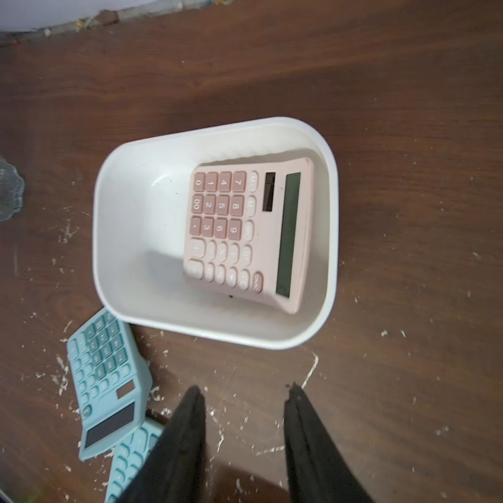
### If the boxed pink calculator at (215,263) slid into the teal calculator at (111,377), which way would the teal calculator at (111,377) get knocked from the camera's view, left or right?
left

### Seen through the back of a slide of this image, which side holds the white storage box at (145,291), left or right?
right

### To centre the white storage box at (145,291) in the photo, should the white storage box at (145,291) be slid right or left, as seen from the camera?
right

### From the camera's view, which side of the teal calculator at (111,377) faces away from the pale pink plastic calculator at (249,216), right or left, so a sideways reach there won't hit the pale pink plastic calculator at (249,216)?
left

